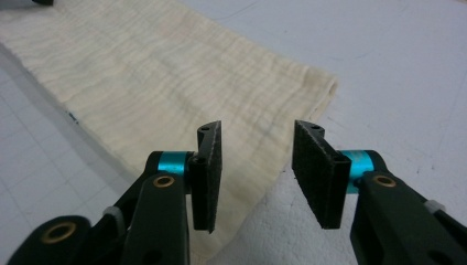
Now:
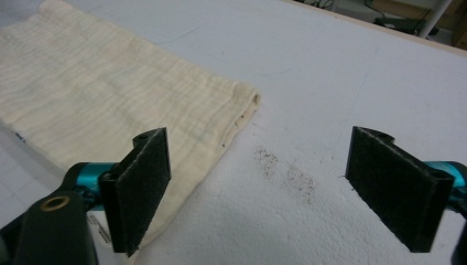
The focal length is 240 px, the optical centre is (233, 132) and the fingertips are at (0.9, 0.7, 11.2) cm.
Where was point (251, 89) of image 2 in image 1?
[329, 77]
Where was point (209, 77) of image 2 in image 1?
[275, 59]
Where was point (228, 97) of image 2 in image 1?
[299, 85]
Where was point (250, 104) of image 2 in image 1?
[327, 94]
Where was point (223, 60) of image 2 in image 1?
[287, 39]
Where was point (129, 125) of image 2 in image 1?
[185, 111]
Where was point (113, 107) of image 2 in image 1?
[168, 89]
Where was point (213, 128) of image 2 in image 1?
[282, 121]
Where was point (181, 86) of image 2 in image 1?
[242, 68]
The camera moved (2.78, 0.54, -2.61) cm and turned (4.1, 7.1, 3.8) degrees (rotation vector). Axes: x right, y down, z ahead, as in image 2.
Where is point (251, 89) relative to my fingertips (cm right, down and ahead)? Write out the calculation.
In image 1: (329, 77)
Lens distortion: small
With the camera's turn undone = (329, 77) rotated by (-4.1, -7.1, -3.8) degrees = (292, 92)
Disparity in x = 292 - 251 = 41 px
Pixels from centre = 292 - 233 = 59 px
Depth = (focal length * move right - pixels from centre * move ahead) / disparity = (240 * 2.78 - 59 * (-2.61)) / 41 = (667.2 - (-153.99)) / 41 = 821.19 / 41 = 20.0 cm
Right of the camera = (x - centre x) * depth / focal length = (251 - 233) * 20.0 / 240 = 1.5 cm
Down from the camera = (y - centre y) * depth / focal length = (89 - 132) * 20.0 / 240 = -3.6 cm
From the fingertips = (right, down, depth) - fingertips = (1.5, -3.6, 20.0) - (0.9, 0.7, 11.2) = (0.6, -4.3, 8.8) cm
Between the fingers? no
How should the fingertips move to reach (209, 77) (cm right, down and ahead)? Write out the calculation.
In image 1: (275, 59)
Lens distortion: small
With the camera's turn undone = (275, 59) rotated by (-4.1, -7.1, -3.8) degrees = (240, 77)
Disparity in x = 240 - 209 = 31 px
Pixels from centre = 240 - 233 = 7 px
Depth = (focal length * move right - pixels from centre * move ahead) / disparity = (240 * 2.78 - 7 * (-2.61)) / 31 = (667.2 - (-18.27)) / 31 = 685.47 / 31 = 22.1 cm
Right of the camera = (x - centre x) * depth / focal length = (209 - 233) * 22.1 / 240 = -2.2 cm
Down from the camera = (y - centre y) * depth / focal length = (77 - 132) * 22.1 / 240 = -5.1 cm
From the fingertips = (right, down, depth) - fingertips = (-2.2, -5.1, 22.1) - (0.9, 0.7, 11.2) = (-3.1, -5.8, 10.9) cm
Between the fingers? no
